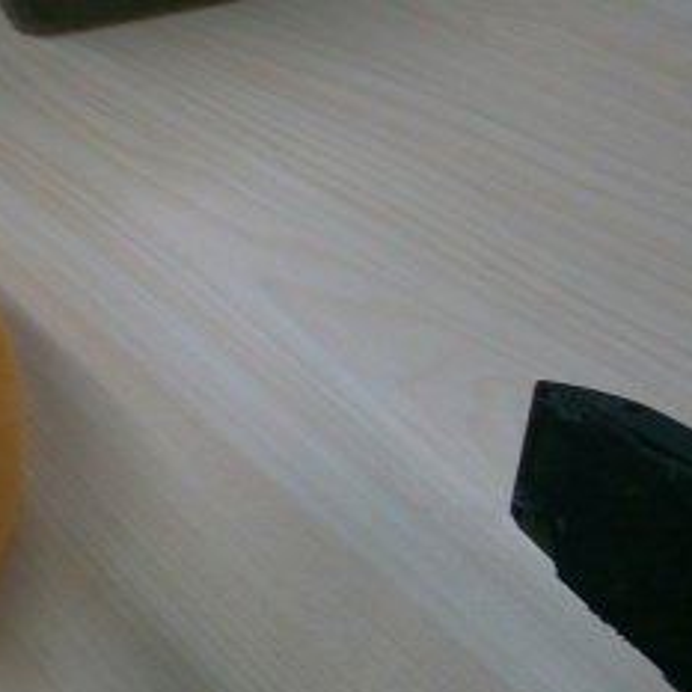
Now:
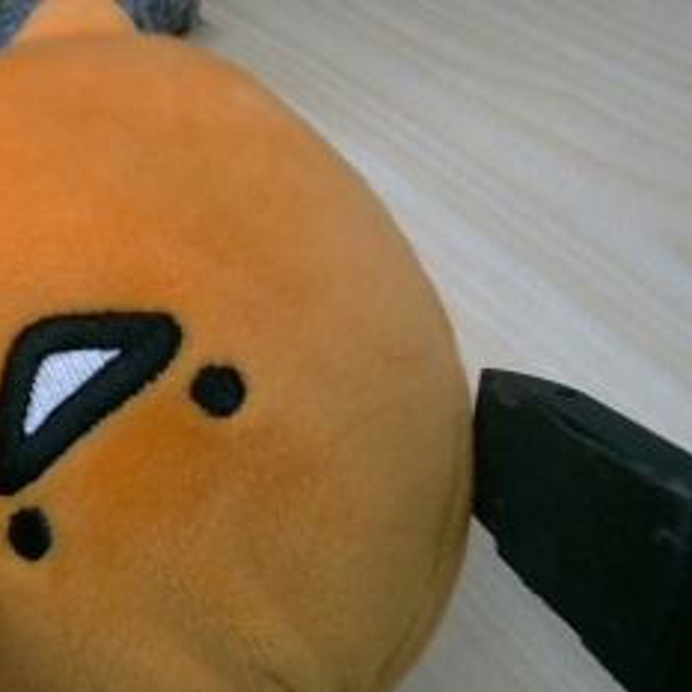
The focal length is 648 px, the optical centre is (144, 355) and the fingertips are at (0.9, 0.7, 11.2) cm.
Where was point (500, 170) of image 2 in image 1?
[151, 229]
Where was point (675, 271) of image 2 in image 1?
[261, 297]
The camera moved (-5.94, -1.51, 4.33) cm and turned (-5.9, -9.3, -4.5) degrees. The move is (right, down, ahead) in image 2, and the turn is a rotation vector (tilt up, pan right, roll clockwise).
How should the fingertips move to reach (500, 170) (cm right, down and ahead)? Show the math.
Match in image 1: (151, 229)
Lens distortion: small
With the camera's turn undone = (151, 229) rotated by (5.9, 9.3, 4.5) degrees = (272, 161)
Shift in x = 272 - 500 = -228 px
Pixels from centre = 272 - 144 = 128 px
Depth = (focal length · move right - pixels from centre · move ahead) / shift = (648 · (-5.94) - 128 · 4.33) / (-228) = (-3849.12 - 554.24) / (-228) = -4403.36 / (-228) = 19.3 cm
Right of the camera = (x - centre x) · depth / focal length = (500 - 144) · 19.3 / 648 = 10.6 cm
Down from the camera = (y - centre y) · depth / focal length = (170 - 355) · 19.3 / 648 = -5.5 cm
Offset = (right, down, depth) - fingertips = (10.6, -5.5, 19.3) - (0.9, 0.7, 11.2) = (9.7, -6.2, 8.1) cm
If I closed now, would that point be between the fingertips? no
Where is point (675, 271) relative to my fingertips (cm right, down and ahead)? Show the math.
Match in image 1: (261, 297)
Lens distortion: small
With the camera's turn undone = (261, 297) rotated by (5.9, 9.3, 4.5) degrees = (384, 239)
Shift in x = 384 - 675 = -291 px
Pixels from centre = 384 - 144 = 240 px
Depth = (focal length · move right - pixels from centre · move ahead) / shift = (648 · (-5.94) - 240 · 4.33) / (-291) = (-3849.12 - 1039.2) / (-291) = -4888.32 / (-291) = 16.8 cm
Right of the camera = (x - centre x) · depth / focal length = (675 - 144) · 16.8 / 648 = 13.8 cm
Down from the camera = (y - centre y) · depth / focal length = (271 - 355) · 16.8 / 648 = -2.2 cm
Offset = (right, down, depth) - fingertips = (13.8, -2.2, 16.8) - (0.9, 0.7, 11.2) = (12.9, -2.9, 5.6) cm
If I closed now, would that point be between the fingertips? no
